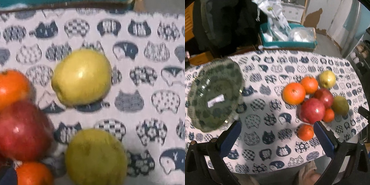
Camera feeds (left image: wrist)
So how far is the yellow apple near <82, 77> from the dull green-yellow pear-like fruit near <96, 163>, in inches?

Approx. 4.1 inches

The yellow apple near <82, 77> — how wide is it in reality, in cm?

Approx. 7.8 centimetres

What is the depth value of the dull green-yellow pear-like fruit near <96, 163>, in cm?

Approx. 19.4 centimetres

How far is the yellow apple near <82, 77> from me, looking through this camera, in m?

Approx. 0.247 metres

